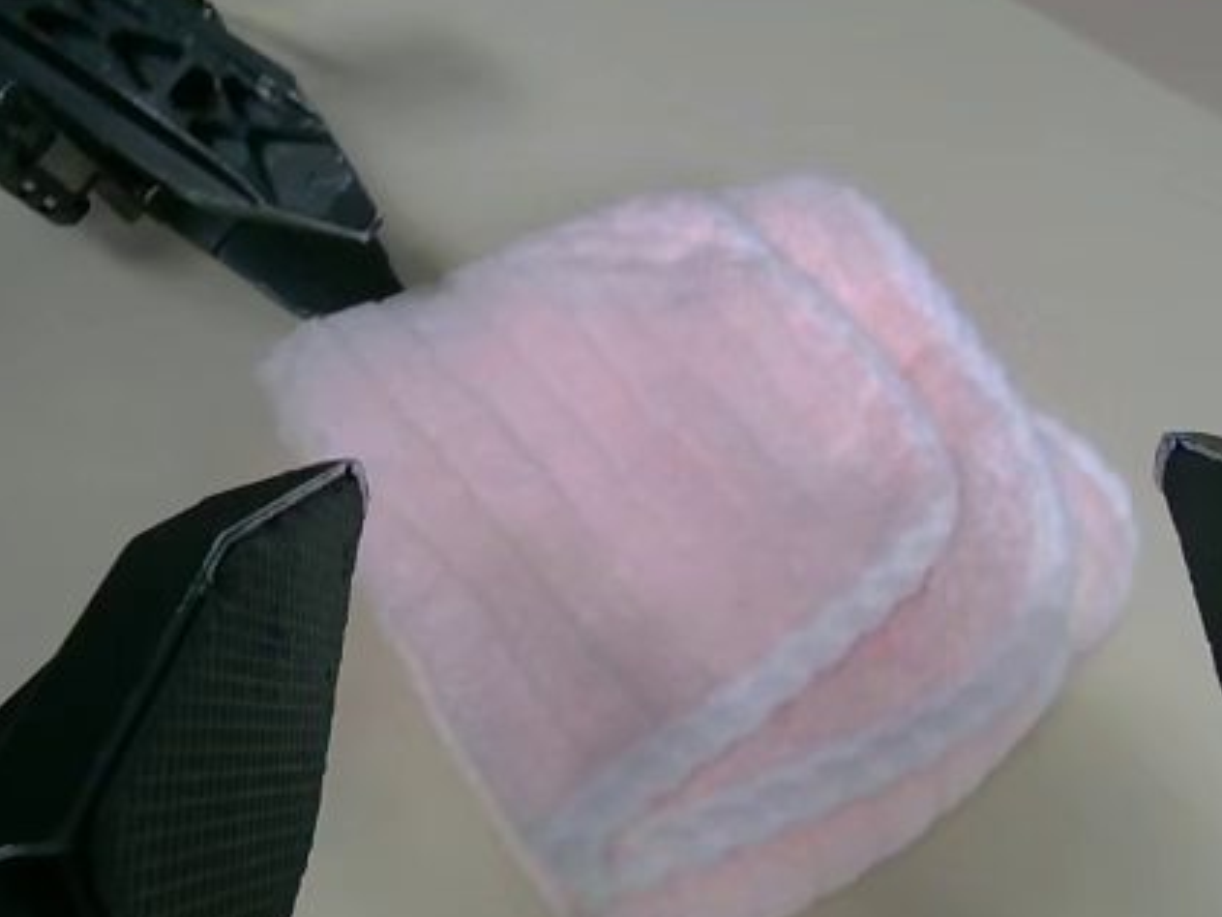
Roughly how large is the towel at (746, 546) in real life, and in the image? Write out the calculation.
Real size ≈ 13.8 cm
Edges: (568, 228), (912, 840)
Apparent size = √((912 − 568)² + (840 − 228)²) = 702 px
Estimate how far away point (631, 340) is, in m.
0.226
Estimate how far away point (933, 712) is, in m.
0.202
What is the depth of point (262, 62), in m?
0.217
